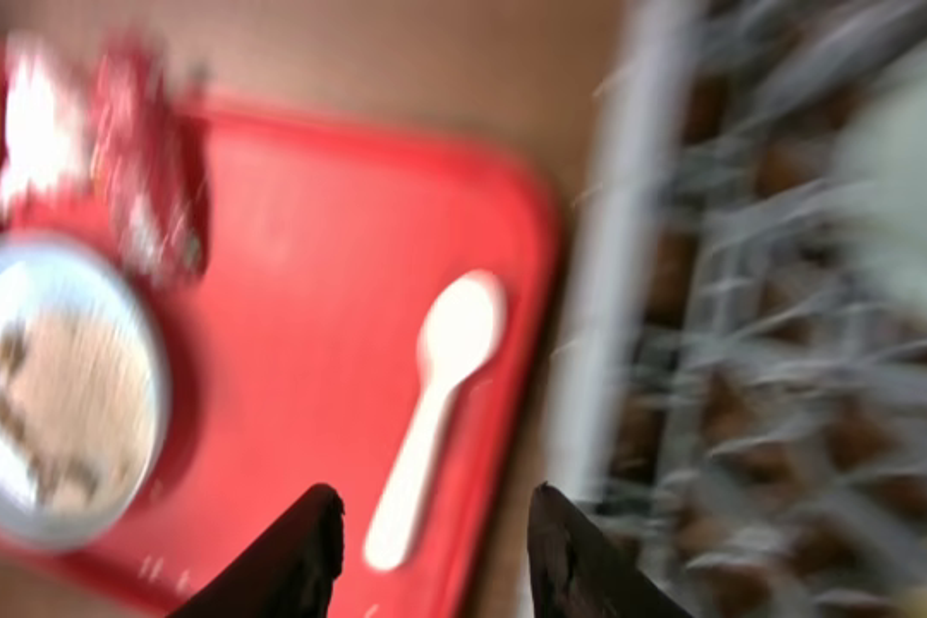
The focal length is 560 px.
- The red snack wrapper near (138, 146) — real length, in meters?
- 0.132 m.
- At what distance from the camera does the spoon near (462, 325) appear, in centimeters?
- 28.4 cm.
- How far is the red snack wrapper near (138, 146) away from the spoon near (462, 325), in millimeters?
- 201 mm.
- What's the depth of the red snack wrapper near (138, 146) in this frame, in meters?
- 0.301 m.
